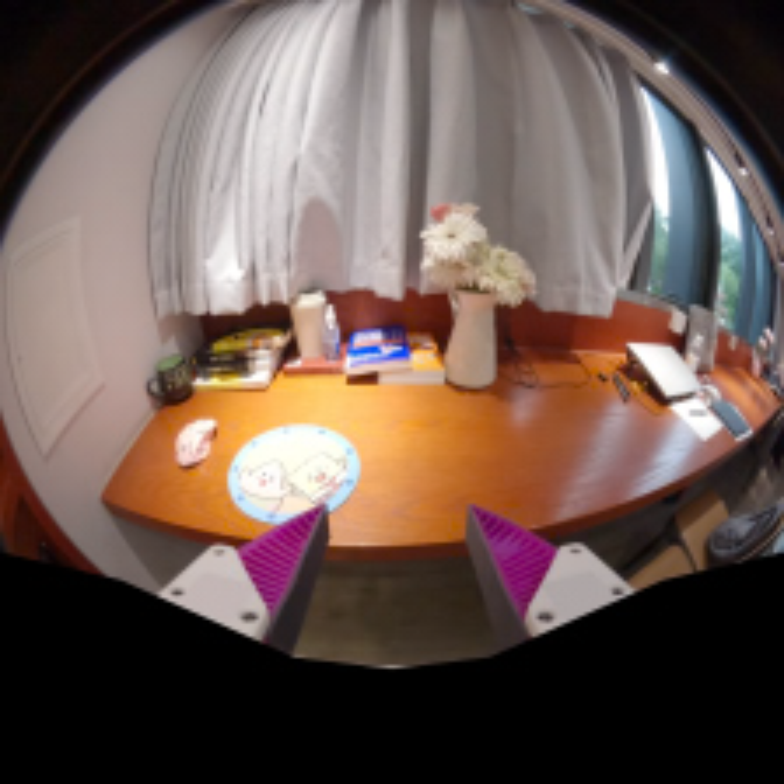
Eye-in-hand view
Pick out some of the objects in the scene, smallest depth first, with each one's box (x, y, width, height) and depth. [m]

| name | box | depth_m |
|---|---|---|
| pink cloth scrunchie | [175, 420, 42, 46] | 0.450 |
| round blue placemat | [228, 424, 132, 101] | 0.450 |
| white flower | [420, 210, 66, 52] | 0.494 |
| white flower | [476, 245, 60, 63] | 0.510 |
| white flower | [420, 256, 56, 34] | 0.556 |
| dark green mug | [147, 354, 45, 52] | 0.573 |
| white vase | [444, 290, 53, 98] | 0.646 |
| white cup | [290, 290, 36, 67] | 0.669 |
| clear plastic bottle | [322, 304, 18, 56] | 0.696 |
| blue book | [343, 326, 70, 48] | 0.722 |

